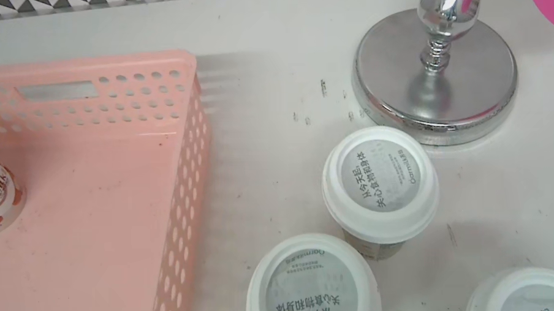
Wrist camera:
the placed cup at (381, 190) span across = 7.0 cm
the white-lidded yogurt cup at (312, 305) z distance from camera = 22.5 cm
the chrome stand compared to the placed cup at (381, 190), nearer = The placed cup
